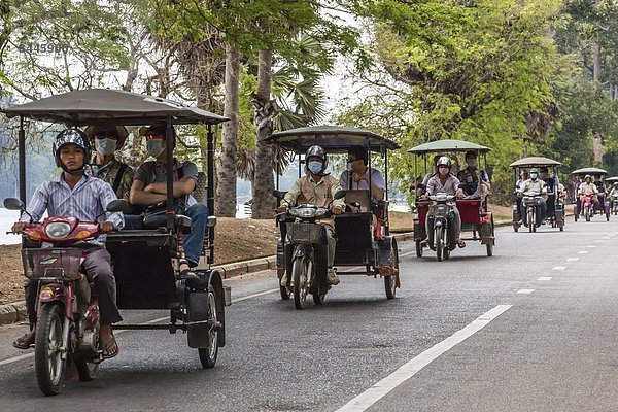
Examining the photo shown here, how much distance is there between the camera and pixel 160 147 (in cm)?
1090

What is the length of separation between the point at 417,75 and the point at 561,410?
39.3 meters

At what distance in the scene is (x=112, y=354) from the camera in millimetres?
9430

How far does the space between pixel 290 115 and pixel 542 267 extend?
18.5m

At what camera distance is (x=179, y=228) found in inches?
400

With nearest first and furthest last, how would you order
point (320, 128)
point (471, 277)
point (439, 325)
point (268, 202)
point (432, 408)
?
point (432, 408)
point (439, 325)
point (320, 128)
point (471, 277)
point (268, 202)

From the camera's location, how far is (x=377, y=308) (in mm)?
15141

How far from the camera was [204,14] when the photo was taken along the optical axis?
74.1ft

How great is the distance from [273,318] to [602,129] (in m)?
58.8

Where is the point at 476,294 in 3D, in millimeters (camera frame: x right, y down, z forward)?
(2094, 1102, 16797)

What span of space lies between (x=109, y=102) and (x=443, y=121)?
35.7 meters

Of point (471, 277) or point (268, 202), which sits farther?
point (268, 202)

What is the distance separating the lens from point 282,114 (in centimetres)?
3944

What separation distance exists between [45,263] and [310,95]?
31.6 meters

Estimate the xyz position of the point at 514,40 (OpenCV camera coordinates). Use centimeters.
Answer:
(676, -544, 4416)

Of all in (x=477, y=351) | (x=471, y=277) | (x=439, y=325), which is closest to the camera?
(x=477, y=351)

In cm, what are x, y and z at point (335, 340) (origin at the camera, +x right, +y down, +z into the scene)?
(23, 120, 1197)

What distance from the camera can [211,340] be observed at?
10.3 meters

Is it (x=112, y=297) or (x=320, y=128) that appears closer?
(x=112, y=297)

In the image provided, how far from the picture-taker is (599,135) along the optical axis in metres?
75.4

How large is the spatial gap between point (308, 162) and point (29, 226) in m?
6.88

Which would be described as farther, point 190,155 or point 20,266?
point 190,155

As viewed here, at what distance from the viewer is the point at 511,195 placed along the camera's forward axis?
208 feet
